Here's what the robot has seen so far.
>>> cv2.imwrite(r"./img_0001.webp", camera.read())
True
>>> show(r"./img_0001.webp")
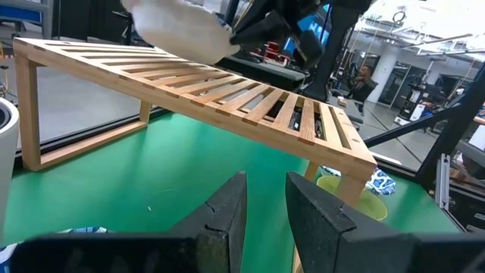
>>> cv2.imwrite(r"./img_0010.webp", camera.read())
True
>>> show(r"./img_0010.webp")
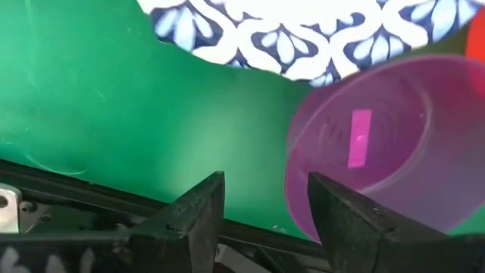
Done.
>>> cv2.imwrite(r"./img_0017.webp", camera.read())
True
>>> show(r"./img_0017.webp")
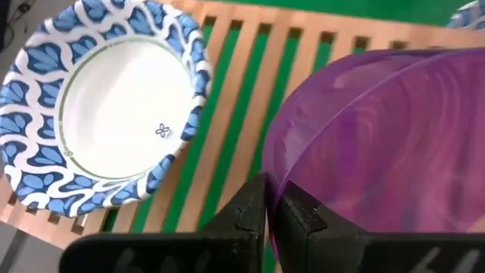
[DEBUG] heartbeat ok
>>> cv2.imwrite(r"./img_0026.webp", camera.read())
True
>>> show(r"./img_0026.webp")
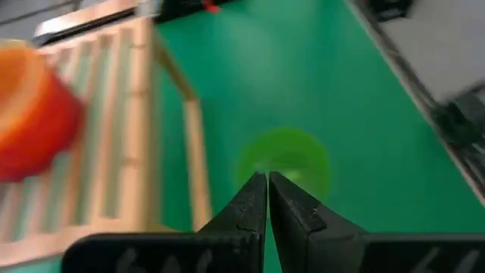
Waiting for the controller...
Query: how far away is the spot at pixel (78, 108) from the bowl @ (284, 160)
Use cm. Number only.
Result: 24.2
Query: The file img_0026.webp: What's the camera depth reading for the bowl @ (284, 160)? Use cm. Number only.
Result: 33.5
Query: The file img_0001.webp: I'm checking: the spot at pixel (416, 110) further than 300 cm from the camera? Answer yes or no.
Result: Yes
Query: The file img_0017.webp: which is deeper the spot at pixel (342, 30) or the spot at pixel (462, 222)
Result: spot at pixel (342, 30)
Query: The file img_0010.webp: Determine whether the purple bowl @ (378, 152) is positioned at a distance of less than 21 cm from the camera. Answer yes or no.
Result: Yes
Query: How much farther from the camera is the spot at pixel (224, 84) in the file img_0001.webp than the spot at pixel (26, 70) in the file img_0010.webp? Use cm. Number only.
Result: 21.7
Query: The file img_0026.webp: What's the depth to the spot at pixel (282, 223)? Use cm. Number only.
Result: 8.0
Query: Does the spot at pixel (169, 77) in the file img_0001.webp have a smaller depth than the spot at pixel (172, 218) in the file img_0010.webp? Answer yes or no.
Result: No
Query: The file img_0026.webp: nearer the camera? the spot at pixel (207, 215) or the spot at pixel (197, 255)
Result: spot at pixel (197, 255)
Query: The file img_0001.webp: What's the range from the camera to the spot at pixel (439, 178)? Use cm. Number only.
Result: 63.1
